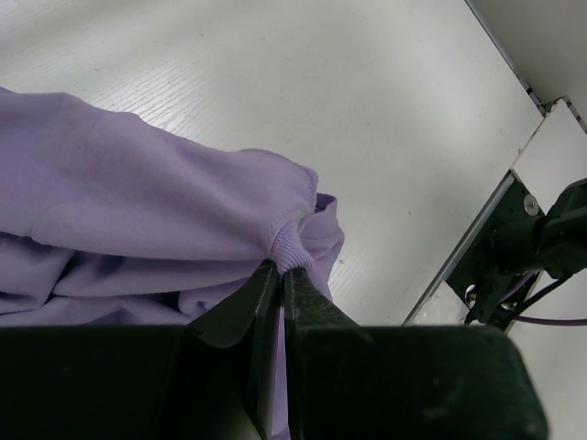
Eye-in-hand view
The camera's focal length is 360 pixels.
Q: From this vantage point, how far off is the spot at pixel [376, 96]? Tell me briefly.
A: 41.3 centimeters.
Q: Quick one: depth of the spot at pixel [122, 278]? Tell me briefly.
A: About 23.4 centimeters from the camera.
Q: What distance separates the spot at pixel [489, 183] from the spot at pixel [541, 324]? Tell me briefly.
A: Estimated: 20.0 centimeters.
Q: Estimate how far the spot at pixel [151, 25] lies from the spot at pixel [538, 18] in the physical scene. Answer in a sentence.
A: It comes to 53.0 centimeters.
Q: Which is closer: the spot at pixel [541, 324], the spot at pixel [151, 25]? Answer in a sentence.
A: The spot at pixel [151, 25] sits closer.
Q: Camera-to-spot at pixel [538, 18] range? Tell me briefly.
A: Roughly 51.2 centimeters from the viewpoint.
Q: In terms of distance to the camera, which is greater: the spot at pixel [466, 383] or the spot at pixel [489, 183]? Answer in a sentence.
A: The spot at pixel [489, 183] is deeper.
